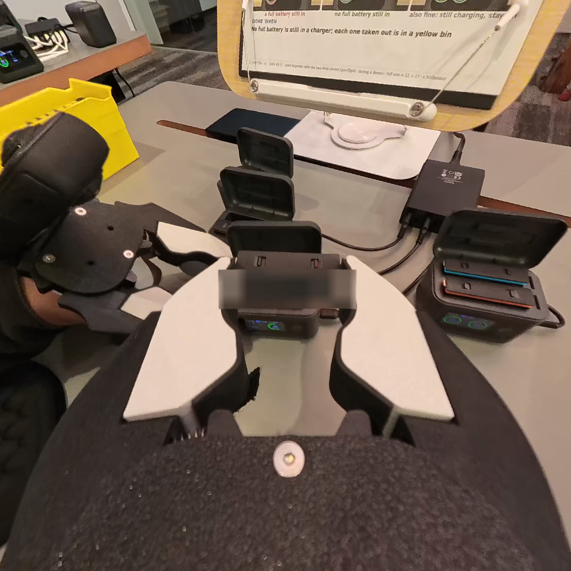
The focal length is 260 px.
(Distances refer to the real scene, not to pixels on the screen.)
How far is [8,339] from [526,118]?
2450mm

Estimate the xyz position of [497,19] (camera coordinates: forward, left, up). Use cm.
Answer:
(20.1, -17.2, 21.6)

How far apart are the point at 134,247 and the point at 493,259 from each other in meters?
0.284

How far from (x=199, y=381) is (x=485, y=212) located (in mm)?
218

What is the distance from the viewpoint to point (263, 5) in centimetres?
27.6

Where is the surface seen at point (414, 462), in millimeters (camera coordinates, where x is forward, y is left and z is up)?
(50, -24, -33)

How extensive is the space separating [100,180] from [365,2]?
29.2 cm

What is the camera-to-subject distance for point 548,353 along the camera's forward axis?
0.213m

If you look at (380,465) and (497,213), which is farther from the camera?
(497,213)

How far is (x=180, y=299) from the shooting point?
0.318ft

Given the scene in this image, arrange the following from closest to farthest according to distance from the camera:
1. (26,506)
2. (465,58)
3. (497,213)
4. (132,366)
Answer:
(26,506)
(132,366)
(497,213)
(465,58)

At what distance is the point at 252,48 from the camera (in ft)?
0.987

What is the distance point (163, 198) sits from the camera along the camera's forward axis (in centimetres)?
37.6

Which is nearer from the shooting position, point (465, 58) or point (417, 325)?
point (417, 325)

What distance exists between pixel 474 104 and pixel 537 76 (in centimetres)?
273.5

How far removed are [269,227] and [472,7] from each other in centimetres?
24.9

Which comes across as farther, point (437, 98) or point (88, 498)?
point (437, 98)

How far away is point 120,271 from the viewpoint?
7.13 inches

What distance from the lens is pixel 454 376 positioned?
6.9 centimetres

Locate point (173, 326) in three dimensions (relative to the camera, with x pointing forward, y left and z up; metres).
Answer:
(0.086, 0.036, -0.013)

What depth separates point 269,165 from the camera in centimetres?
30.4

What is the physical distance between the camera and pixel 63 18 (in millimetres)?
2668

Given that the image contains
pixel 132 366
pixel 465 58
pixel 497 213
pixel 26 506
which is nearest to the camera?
pixel 26 506
